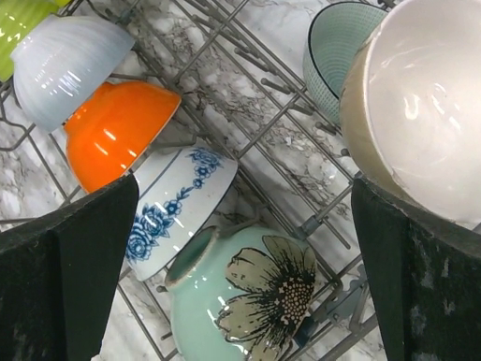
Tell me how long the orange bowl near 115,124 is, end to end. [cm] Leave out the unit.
9.5
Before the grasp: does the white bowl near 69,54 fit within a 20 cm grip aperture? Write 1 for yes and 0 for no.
1
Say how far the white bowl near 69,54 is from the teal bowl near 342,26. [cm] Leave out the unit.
22.0
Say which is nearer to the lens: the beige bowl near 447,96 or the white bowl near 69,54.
beige bowl
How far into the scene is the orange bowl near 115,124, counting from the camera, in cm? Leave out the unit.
28.2
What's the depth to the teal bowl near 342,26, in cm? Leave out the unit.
28.7
